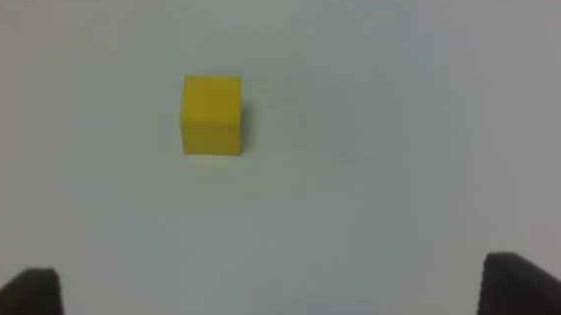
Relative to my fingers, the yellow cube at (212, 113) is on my left.
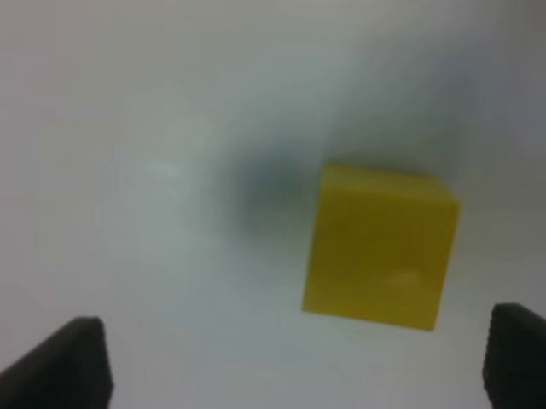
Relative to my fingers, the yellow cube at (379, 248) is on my right.
